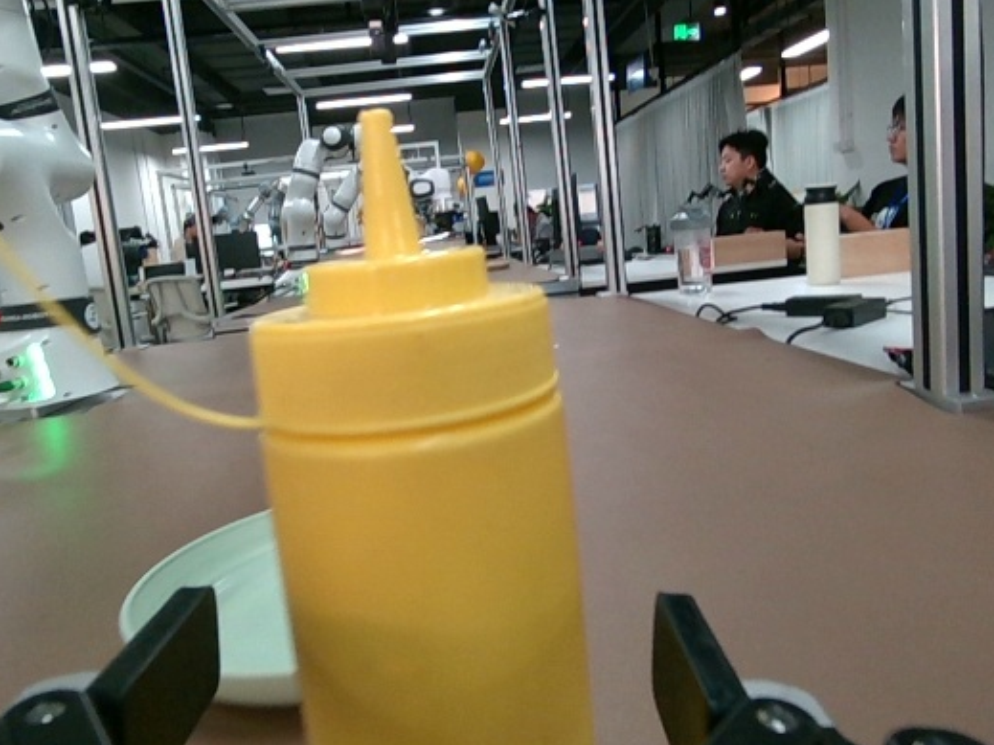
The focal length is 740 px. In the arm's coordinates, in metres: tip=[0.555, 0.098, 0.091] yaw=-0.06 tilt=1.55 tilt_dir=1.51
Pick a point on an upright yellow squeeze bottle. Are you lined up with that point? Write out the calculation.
Upright yellow squeeze bottle: at (429, 508)
Going straight down, the gripper lands at: (442, 608)
Error right in the picture ≈ 0.004 m
Error up in the picture ≈ -0.031 m (measured parallel to the ground, though from here the point appears above the landing spot)
Picture right, in the arm's axes = (cos(yaw), sin(yaw)) = (cos(-0.06), sin(-0.06)) = (0.998, -0.060)
Picture up, in the arm's axes = (-sin(yaw), cos(yaw)) = (0.060, 0.998)
Move = error right · picture right + error up · picture up = 0.004 · (0.998, -0.060) + (-0.031) · (0.060, 0.998) = (0.002, -0.031) m
New position = tip + move = (0.555, 0.098) + (0.002, -0.031) = (0.557, 0.067) m
Distance to move = √(0.002² + (-0.031)²) = 0.031 m
Lined up (within 0.02 m)? 0.031 ≥ 0.02, so no
